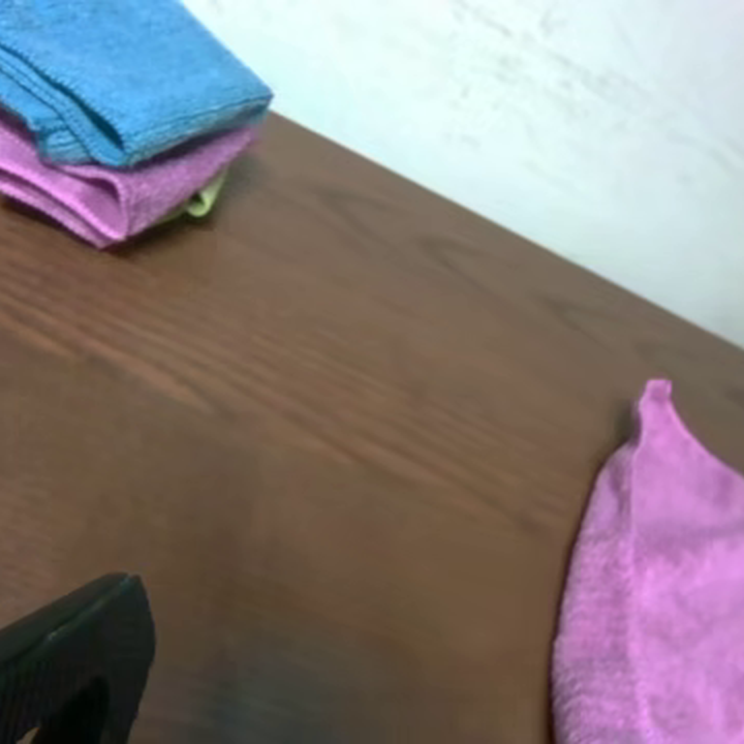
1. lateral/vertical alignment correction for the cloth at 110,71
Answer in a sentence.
Shift it 16.4 centimeters left and 6.2 centimeters up.
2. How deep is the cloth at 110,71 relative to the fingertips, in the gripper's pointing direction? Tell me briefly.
Still 27.9 centimeters.
